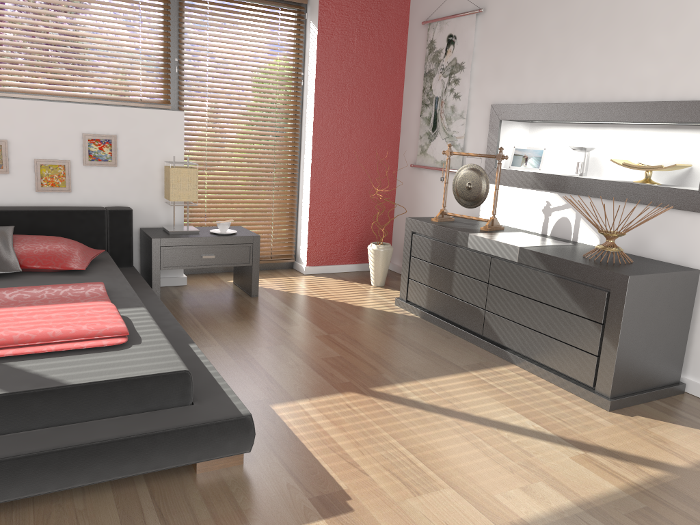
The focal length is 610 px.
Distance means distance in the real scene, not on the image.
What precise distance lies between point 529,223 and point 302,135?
6.46 feet

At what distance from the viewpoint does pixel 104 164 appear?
3891mm

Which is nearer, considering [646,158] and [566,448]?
[566,448]

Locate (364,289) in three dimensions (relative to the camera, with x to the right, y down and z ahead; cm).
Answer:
(11, 20, 450)

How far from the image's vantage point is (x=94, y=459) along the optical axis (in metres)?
1.78

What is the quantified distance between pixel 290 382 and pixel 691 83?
2.34 metres

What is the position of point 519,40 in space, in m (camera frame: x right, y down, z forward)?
(1.06, -1.39, 3.81)

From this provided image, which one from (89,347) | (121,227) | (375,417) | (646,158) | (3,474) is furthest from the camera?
(121,227)

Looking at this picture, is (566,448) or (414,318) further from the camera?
(414,318)

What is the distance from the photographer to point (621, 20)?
3.16 meters

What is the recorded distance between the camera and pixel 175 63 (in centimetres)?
427

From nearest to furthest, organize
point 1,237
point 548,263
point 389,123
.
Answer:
point 548,263, point 1,237, point 389,123

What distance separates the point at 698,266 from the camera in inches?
113

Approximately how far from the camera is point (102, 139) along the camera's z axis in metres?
3.86

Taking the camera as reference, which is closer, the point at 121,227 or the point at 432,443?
the point at 432,443

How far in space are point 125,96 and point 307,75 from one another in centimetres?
135

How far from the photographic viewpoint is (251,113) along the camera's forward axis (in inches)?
180

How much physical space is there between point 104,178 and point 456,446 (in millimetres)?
2856

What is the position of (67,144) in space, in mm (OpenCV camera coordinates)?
(-1760, -734, 3776)

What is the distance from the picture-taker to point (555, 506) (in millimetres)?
1931

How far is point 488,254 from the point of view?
335 cm

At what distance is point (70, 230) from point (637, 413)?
10.7 feet

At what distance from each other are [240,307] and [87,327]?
1.62 metres
